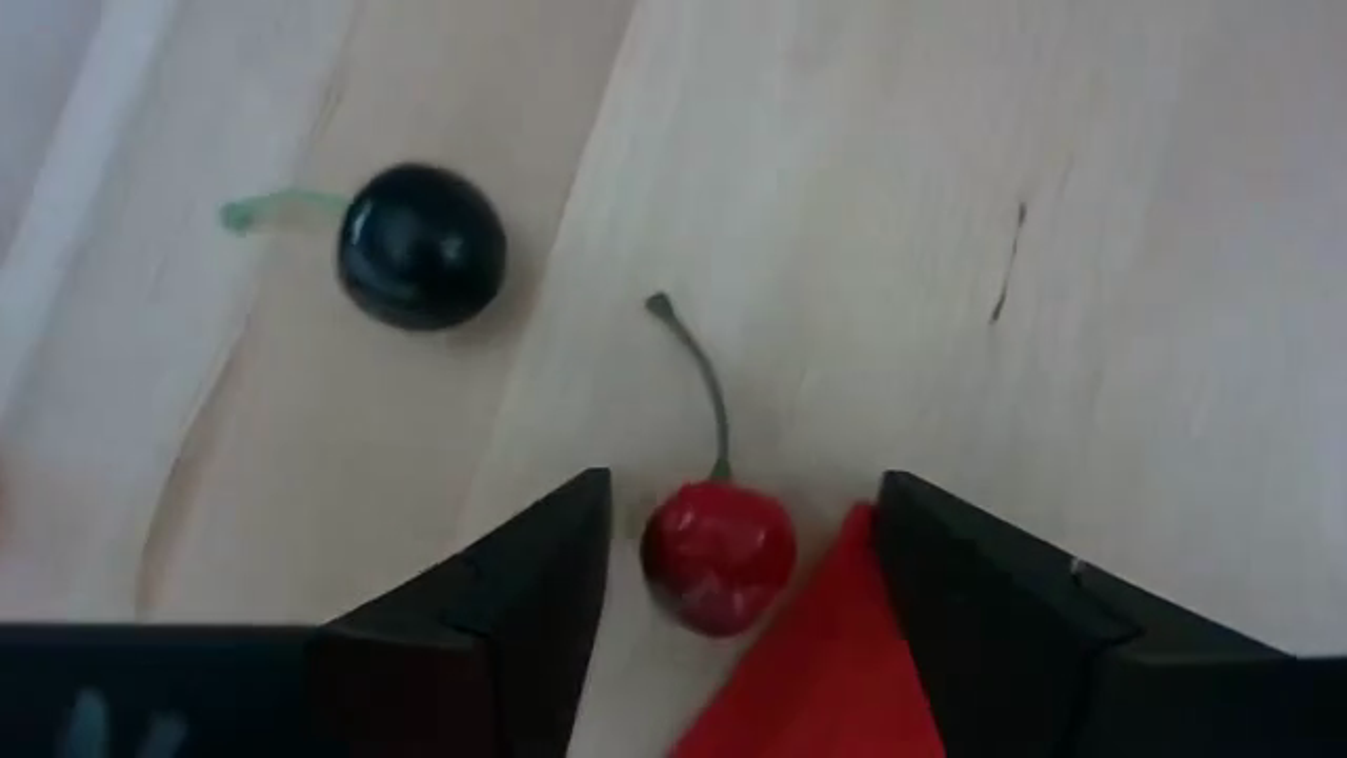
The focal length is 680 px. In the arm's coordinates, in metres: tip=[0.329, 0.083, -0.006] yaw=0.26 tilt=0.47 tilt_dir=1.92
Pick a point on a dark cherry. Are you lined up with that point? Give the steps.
Dark cherry: at (424, 232)
Spot straight below the gripper: (742, 505)
Gap right in the picture ≈ -0.042 m
Gap up in the picture ≈ 0.037 m
Picture right, in the arm's axes = (cos(yaw), sin(yaw)) = (cos(0.26), sin(0.26)) = (0.966, 0.257)
Picture up, in the arm's axes = (-sin(yaw), cos(yaw)) = (-0.257, 0.966)
Move = gap right × picture right + gap up × picture up = -0.042 × (0.966, 0.257) + 0.037 × (-0.257, 0.966) = (-0.050, 0.025) m
Goal = tip + move = (0.329, 0.083) + (-0.050, 0.025) = (0.279, 0.108) m
Length of the move = √((-0.050)² + 0.025²) = 0.056 m
Lined up (within 0.02 m)? 0.056 ≥ 0.02, so no
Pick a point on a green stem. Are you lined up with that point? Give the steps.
Green stem: at (657, 304)
Spot straight below the gripper: (742, 505)
Gap right in the picture ≈ -0.013 m
Gap up in the picture ≈ 0.032 m
Picture right, in the arm's axes = (cos(yaw), sin(yaw)) = (cos(0.26), sin(0.26)) = (0.966, 0.257)
Picture up, in the arm's axes = (-sin(yaw), cos(yaw)) = (-0.257, 0.966)
Move = gap right × picture right + gap up × picture up = -0.013 × (0.966, 0.257) + 0.032 × (-0.257, 0.966) = (-0.021, 0.028) m
Goal = tip + move = (0.329, 0.083) + (-0.021, 0.028) = (0.308, 0.111) m
Length of the move = √((-0.021)² + 0.028²) = 0.035 m
Lined up (within 0.02 m)? 0.035 ≥ 0.02, so no
